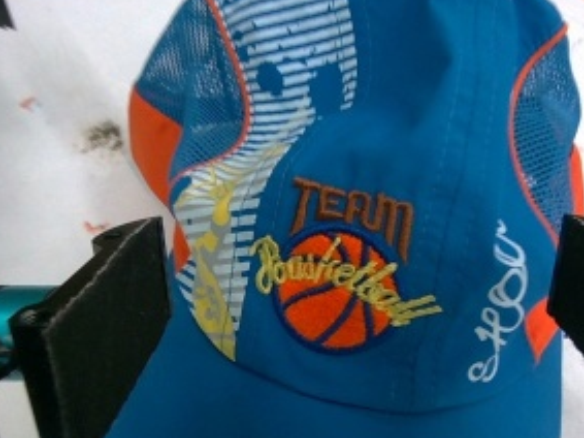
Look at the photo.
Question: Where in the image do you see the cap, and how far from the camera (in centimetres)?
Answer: 360,230, 10.9 cm

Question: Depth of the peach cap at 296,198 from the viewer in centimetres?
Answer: Not visible

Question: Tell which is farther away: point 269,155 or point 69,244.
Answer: Point 69,244

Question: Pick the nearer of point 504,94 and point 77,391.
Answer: Point 77,391

